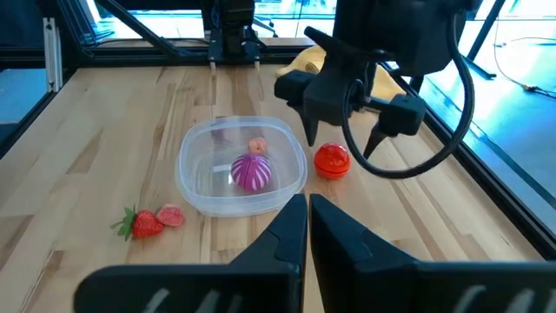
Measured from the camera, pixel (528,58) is 321.5 centimeters away.
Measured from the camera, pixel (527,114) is 242.1 centimeters away.
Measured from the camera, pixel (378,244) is 6.7 centimeters away.
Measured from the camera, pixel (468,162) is 46.2 centimeters away.
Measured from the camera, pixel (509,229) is 38.1 centimeters away.
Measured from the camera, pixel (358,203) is 40.0 centimeters away.
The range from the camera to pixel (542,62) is 317.0 centimeters.
